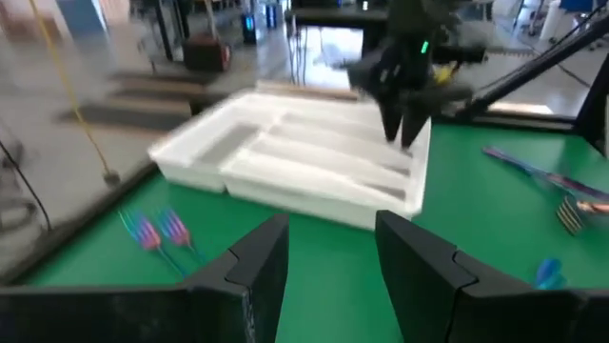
**what is distance of the spot at pixel (x=136, y=198) to the camera
1) 10 inches 2) 18 inches**
2

**So how far away from us is the spot at pixel (x=425, y=237) in this picture? Round it.**
3 inches.

**Estimate how far the spot at pixel (x=217, y=146) lies from the spot at pixel (x=136, y=198) in the physical scene.
1) 14 inches 2) 3 inches 3) 30 inches 4) 7 inches**
4

**Estimate the distance between the camera and the spot at pixel (x=235, y=190).
1) 70 inches 2) 35 inches 3) 9 inches 4) 18 inches**
4

**the depth at the spot at pixel (x=365, y=193)?
1) 26 inches 2) 63 inches 3) 17 inches 4) 41 inches**
3

